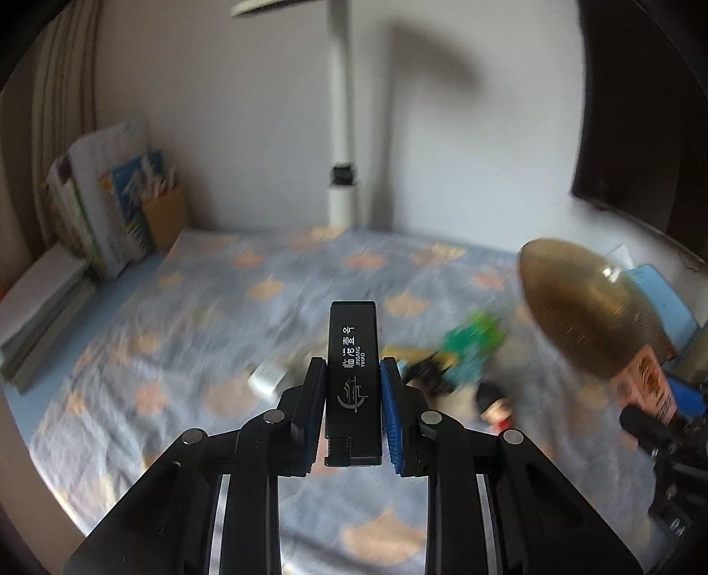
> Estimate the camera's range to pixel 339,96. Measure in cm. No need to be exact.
28 cm.
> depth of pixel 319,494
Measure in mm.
168 mm.
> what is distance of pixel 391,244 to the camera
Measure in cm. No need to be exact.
40 cm.
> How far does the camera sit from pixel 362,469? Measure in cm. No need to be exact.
18 cm.
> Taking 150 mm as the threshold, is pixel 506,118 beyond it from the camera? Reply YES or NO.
YES.
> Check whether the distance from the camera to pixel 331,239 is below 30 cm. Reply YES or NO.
NO.
